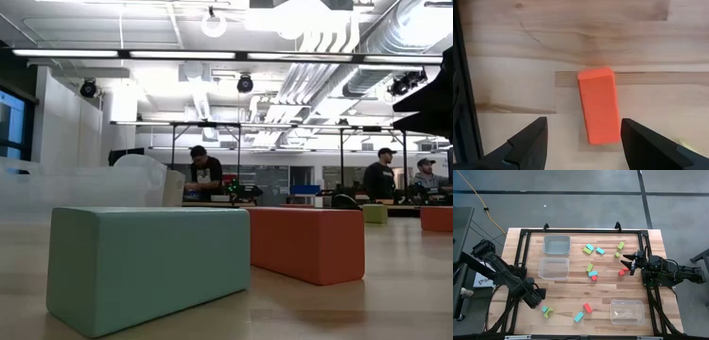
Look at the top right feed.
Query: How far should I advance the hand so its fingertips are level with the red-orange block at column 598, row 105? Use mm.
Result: ~59 millimetres
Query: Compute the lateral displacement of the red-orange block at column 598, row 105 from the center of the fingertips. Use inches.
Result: right 0.5 inches
